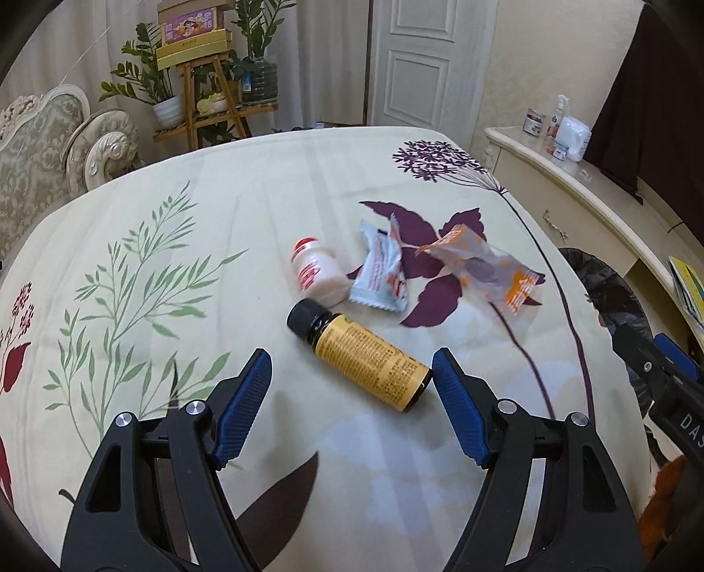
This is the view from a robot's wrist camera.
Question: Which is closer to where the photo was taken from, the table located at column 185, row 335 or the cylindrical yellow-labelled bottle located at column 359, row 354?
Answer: cylindrical yellow-labelled bottle

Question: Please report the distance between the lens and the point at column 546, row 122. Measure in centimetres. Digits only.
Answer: 77.4

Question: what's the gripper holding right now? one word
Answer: Nothing

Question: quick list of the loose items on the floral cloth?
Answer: two bottles and two wrapped items

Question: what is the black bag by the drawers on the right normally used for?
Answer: It's normally used for collecting trash.

